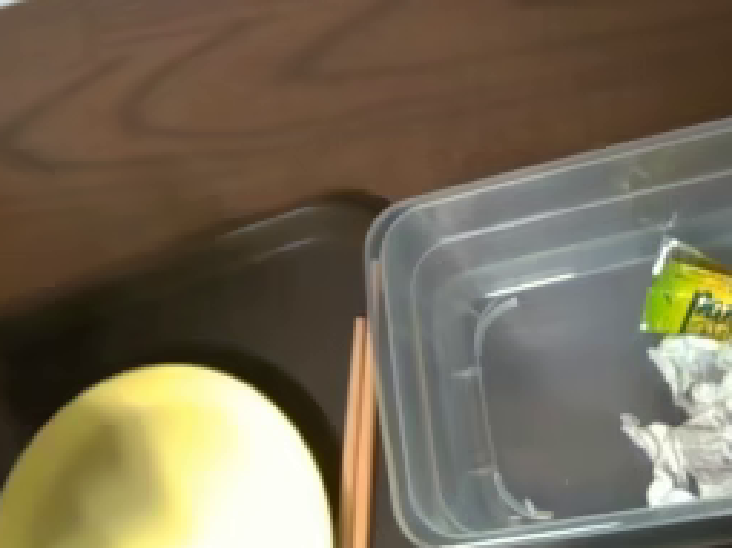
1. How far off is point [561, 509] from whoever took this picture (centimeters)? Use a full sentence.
Point [561, 509] is at a depth of 39.5 cm.
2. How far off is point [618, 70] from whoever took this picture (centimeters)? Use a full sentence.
Point [618, 70] is at a depth of 45.8 cm.
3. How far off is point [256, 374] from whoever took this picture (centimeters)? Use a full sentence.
Point [256, 374] is at a depth of 46.7 cm.
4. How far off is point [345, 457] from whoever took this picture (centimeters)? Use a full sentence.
Point [345, 457] is at a depth of 43.6 cm.
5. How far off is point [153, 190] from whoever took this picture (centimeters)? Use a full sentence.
Point [153, 190] is at a depth of 53.1 cm.
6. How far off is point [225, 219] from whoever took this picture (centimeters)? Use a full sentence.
Point [225, 219] is at a depth of 50.8 cm.
